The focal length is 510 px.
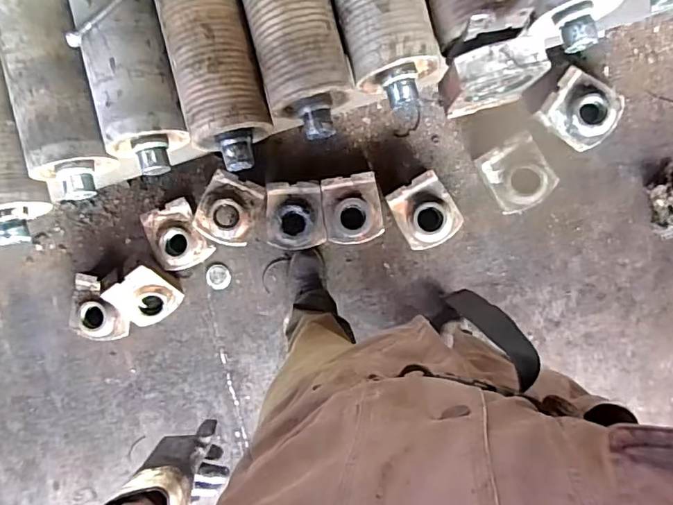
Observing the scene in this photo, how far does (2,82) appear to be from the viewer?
0.986 meters

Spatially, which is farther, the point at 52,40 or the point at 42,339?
the point at 42,339

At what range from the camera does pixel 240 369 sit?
4.947ft

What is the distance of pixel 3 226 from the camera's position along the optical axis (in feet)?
3.269

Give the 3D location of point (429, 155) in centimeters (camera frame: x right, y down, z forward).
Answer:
(26.9, -27.9, 148.1)

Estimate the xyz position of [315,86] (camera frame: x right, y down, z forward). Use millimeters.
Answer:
(-37, -291, 899)

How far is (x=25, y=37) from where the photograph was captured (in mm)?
940

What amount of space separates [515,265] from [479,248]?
112mm

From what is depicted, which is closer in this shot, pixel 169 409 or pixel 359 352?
pixel 359 352

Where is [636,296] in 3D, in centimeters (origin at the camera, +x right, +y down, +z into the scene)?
(83.9, 12.3, 143.6)

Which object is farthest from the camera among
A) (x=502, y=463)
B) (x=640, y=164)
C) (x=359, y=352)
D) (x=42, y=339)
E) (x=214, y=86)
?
(x=42, y=339)

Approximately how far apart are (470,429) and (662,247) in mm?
1408

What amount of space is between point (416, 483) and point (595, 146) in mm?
1398

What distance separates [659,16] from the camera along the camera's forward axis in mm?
1399

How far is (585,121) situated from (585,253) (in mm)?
363

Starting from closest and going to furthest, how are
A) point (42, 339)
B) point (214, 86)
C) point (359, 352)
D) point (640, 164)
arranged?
point (359, 352) < point (214, 86) < point (640, 164) < point (42, 339)

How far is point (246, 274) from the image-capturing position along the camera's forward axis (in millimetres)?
1504

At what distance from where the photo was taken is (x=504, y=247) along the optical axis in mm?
1468

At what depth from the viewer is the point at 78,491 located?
1.517m

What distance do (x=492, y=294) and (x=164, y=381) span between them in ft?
3.278

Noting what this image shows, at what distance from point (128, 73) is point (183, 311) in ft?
2.569

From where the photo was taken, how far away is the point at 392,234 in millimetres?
1471

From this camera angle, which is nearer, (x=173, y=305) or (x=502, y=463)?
(x=502, y=463)
